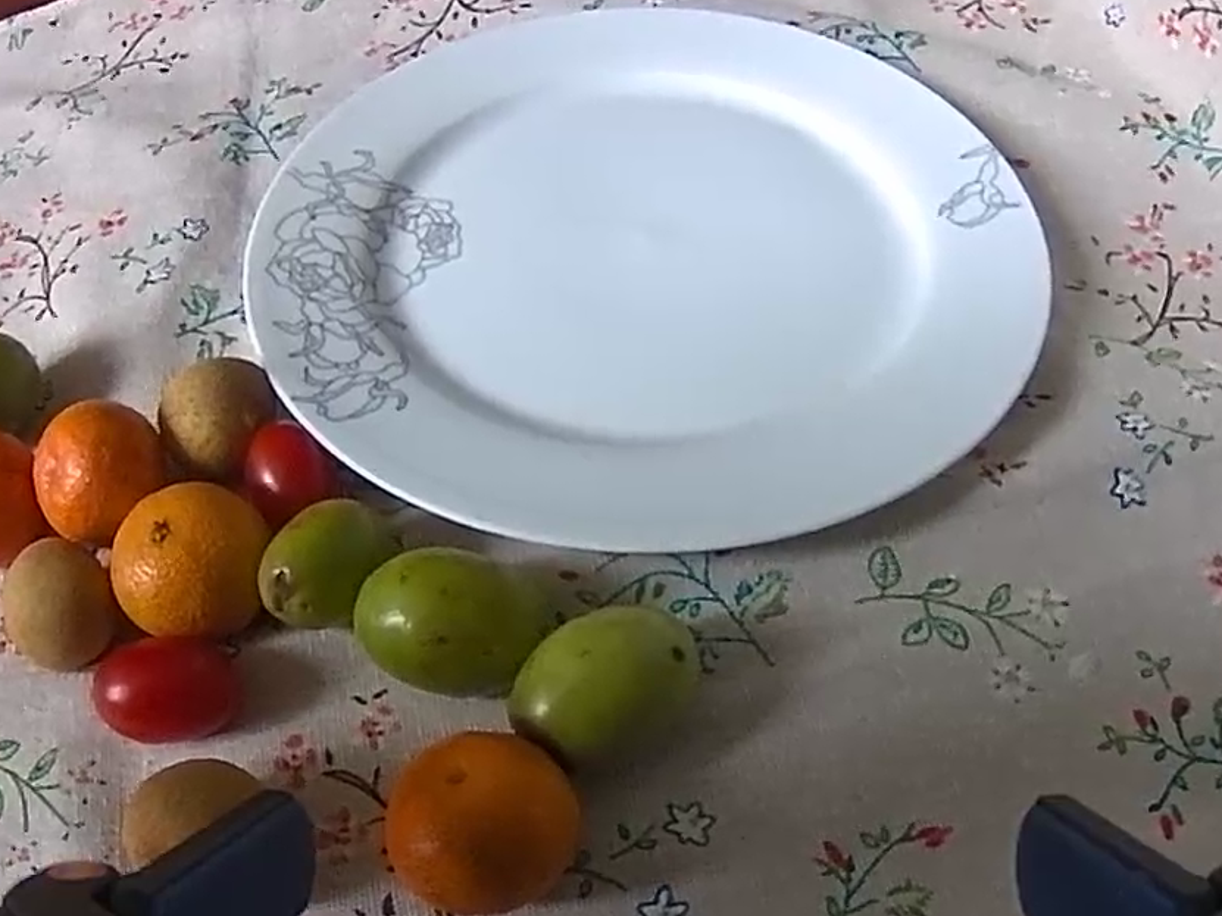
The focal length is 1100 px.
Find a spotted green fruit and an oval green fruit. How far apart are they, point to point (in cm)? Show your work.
Spotted green fruit: at (616, 675), depth ≈ 19.1 cm
Oval green fruit: at (453, 622), depth ≈ 19.9 cm
Offset in the image plane ≈ 3.2 cm
Depth offset = 19.9 - 19.1 = 0.8 cm
Straight-line distance = √(offset in the image plane² + depth offset²) = √(3.2² + 0.8²) = 3.3 cm
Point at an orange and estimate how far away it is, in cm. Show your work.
Pixel: (486, 815)
Edge pixels: (384, 823), (581, 823)
Apparent size = 581 - 384 = 197 px
True size ≈ 3.4 cm
Distance from the camera = focal length · true size / apparent size = 1100 · 3.4 / 197 = 19.0 cm
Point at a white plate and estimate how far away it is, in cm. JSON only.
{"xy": [616, 277], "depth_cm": 27.3}
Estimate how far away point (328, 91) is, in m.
0.326
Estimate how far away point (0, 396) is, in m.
0.232
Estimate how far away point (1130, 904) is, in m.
0.098
